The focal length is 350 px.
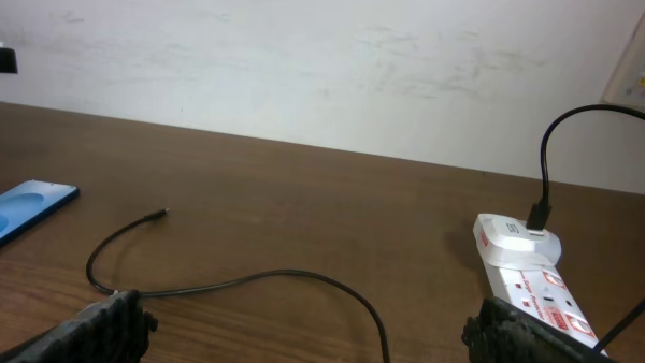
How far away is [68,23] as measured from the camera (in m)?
0.604

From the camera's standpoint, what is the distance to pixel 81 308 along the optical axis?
11.27 inches

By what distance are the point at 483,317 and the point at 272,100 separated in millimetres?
569

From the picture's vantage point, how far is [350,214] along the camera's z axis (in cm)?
45.5

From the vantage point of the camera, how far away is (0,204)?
0.387m

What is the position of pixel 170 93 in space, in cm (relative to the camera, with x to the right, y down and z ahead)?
(-28.2, -16.3, 63.9)

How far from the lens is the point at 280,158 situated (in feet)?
1.923

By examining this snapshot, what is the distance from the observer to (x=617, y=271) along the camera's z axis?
0.404 meters

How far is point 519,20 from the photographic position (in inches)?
19.95

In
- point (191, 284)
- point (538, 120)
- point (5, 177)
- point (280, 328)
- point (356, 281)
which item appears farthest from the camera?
point (538, 120)

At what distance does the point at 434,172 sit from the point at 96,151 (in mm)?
551

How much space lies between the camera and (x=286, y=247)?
383mm

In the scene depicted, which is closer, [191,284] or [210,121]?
[191,284]

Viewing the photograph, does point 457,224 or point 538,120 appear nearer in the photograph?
point 457,224

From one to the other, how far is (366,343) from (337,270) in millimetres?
87

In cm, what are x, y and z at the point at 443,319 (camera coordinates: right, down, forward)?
(10.9, 12.5, 31.6)

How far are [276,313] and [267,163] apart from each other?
0.979 feet

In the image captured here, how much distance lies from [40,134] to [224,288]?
19.75 inches

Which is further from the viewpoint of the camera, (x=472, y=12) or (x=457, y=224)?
(x=472, y=12)

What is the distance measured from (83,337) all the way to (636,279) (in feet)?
1.703

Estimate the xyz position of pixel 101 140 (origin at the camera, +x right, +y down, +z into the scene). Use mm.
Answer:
(-379, -71, 585)

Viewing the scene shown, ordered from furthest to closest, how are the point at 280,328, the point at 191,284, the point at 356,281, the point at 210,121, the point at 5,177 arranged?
the point at 210,121 → the point at 5,177 → the point at 356,281 → the point at 191,284 → the point at 280,328

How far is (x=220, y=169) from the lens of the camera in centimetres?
53.2
